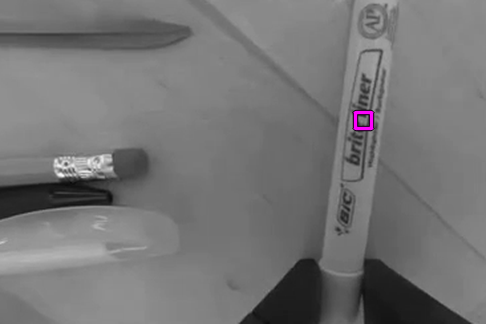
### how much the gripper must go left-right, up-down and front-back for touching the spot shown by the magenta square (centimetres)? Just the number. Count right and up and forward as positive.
+0.4, +4.0, -0.3

